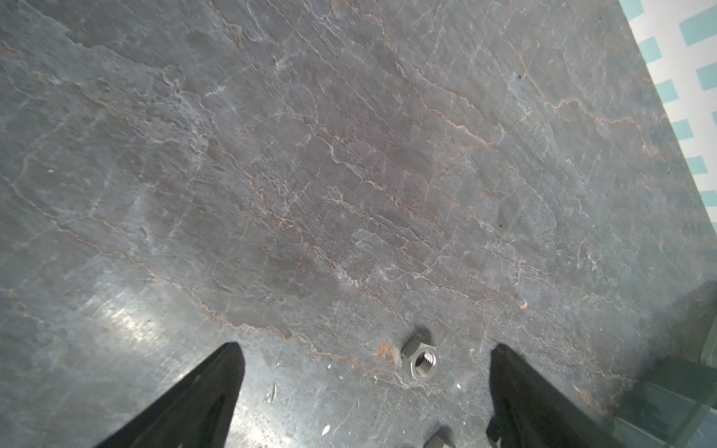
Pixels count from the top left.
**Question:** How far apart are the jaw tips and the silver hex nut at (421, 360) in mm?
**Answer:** 110

